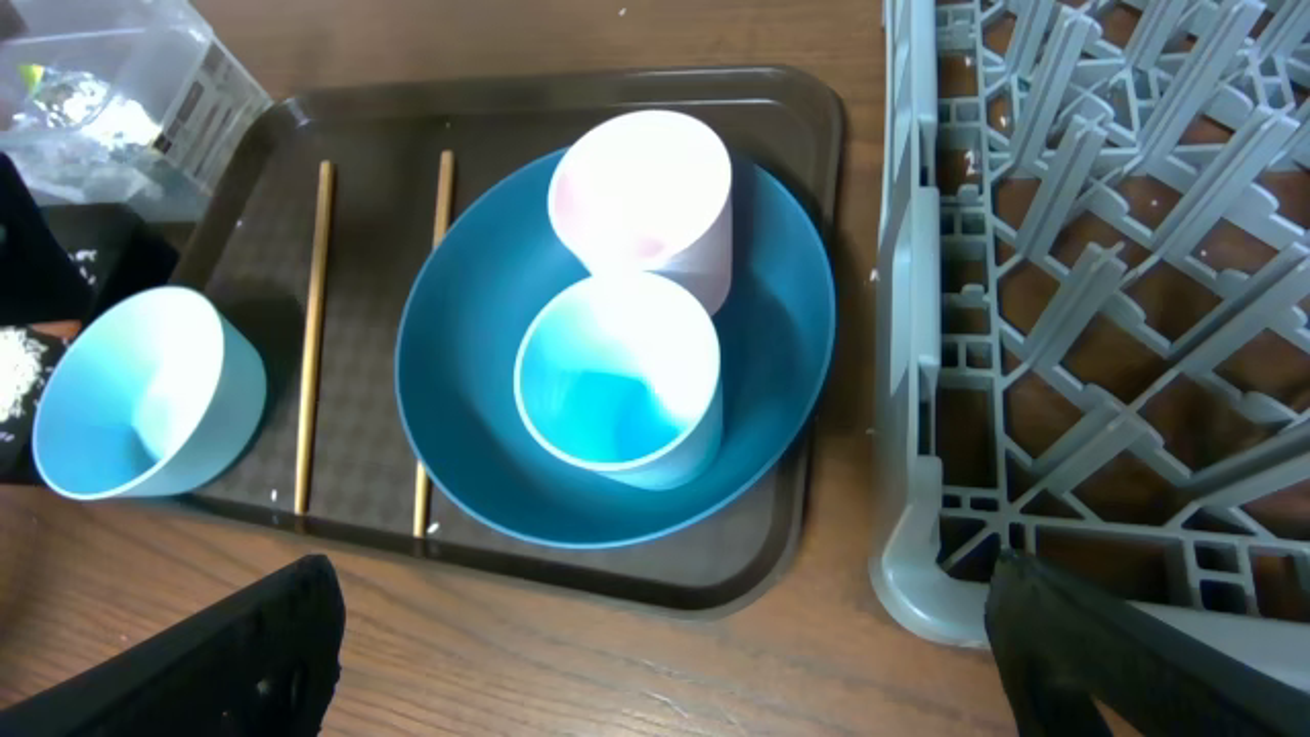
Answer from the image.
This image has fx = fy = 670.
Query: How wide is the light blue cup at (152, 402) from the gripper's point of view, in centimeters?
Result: 11.5
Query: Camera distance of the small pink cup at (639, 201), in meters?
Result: 0.289
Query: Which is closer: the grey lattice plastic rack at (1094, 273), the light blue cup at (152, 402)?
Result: grey lattice plastic rack
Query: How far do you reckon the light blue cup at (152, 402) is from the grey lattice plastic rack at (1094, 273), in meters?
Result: 0.486
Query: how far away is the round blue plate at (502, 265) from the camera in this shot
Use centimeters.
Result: 34.7
